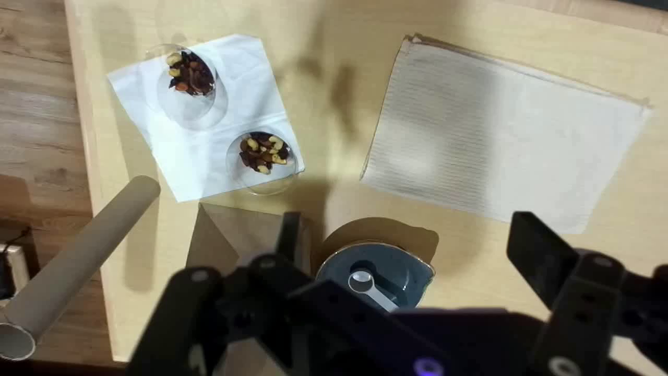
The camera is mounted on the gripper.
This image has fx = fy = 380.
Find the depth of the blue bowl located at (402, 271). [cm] Around 63.5 cm
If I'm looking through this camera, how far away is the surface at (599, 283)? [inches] Around 4.1 in
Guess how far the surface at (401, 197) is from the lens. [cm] Around 58.6 cm
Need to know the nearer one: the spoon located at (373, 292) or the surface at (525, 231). The surface at (525, 231)
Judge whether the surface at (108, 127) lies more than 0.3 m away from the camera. Yes
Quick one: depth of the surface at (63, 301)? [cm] Around 36.2 cm
